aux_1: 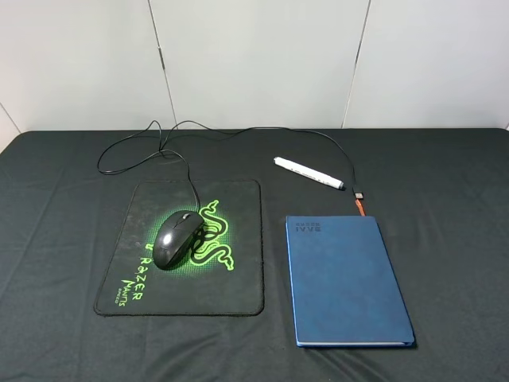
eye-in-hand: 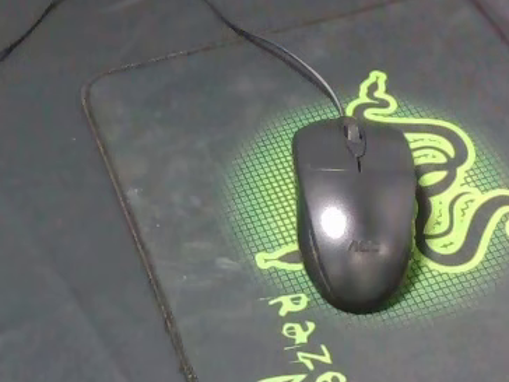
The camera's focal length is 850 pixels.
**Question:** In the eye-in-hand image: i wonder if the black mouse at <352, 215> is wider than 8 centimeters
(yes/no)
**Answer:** no

